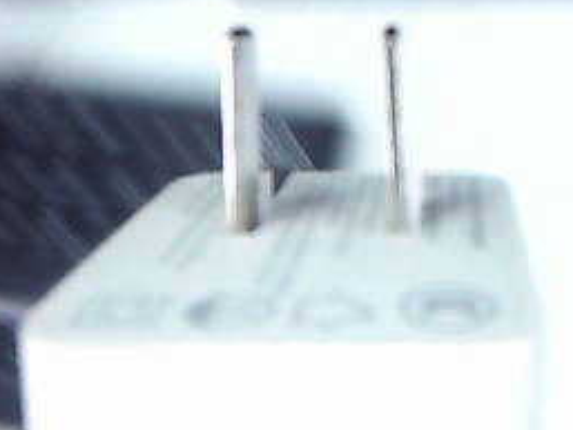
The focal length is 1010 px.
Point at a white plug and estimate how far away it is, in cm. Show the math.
Position in the image: (279, 388)
Edge pixels: (23, 351), (536, 346)
Span in pixels = √((536 − 23)² + (351 − 346)²) = 513 px
Actual span ≈ 3.5 cm
Distance = focal length × actual span / span in pixels = 1010 × 3.5 / 513 = 6.9 cm
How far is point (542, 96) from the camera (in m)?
0.390
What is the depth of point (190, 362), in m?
0.069
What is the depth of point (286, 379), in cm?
7.0
